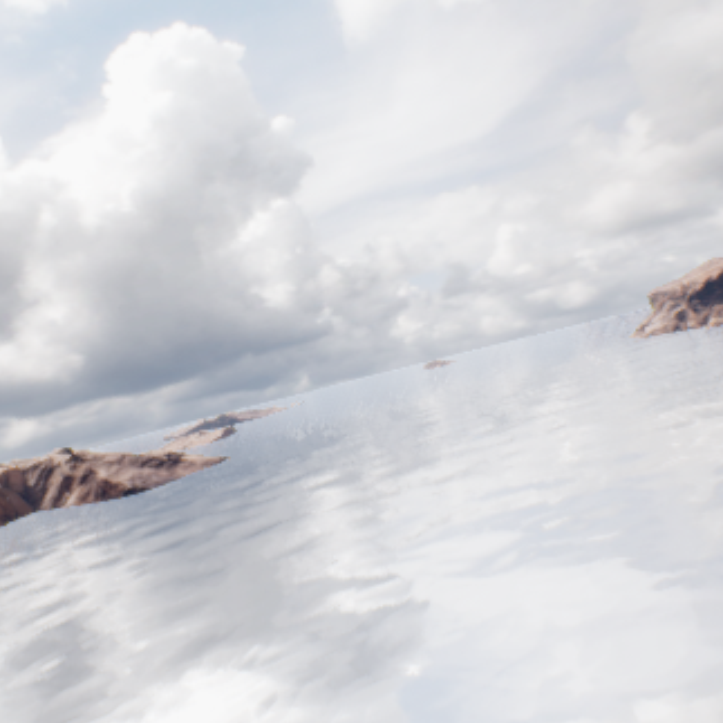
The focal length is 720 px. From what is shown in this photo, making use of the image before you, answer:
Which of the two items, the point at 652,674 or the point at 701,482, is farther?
the point at 701,482

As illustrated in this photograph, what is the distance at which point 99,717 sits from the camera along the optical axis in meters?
34.6

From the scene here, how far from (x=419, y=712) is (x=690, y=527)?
818 inches

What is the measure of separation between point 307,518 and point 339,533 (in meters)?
9.71

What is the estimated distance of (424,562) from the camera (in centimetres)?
4634

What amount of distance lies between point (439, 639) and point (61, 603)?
3812cm

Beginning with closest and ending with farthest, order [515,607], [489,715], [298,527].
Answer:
[489,715], [515,607], [298,527]

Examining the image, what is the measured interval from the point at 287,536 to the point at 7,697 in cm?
2677

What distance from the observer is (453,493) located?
210ft

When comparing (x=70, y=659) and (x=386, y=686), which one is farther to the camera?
(x=70, y=659)

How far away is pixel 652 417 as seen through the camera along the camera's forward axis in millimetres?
76696

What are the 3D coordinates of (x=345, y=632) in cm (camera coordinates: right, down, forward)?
(-101, 1359, 3800)

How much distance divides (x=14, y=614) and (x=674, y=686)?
52.1 metres

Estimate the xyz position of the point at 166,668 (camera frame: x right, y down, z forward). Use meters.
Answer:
(-10.46, 16.01, 38.89)

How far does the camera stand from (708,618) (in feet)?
99.7

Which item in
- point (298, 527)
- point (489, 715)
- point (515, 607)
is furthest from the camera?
point (298, 527)

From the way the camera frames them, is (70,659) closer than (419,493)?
Yes

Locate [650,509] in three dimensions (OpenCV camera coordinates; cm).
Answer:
(1735, 878, 4625)

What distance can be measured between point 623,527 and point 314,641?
19.2 m

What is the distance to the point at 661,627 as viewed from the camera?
30558mm

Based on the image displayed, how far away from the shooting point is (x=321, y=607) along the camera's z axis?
42.7 meters

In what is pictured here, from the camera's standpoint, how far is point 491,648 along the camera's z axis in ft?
106

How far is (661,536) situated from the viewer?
41.1m
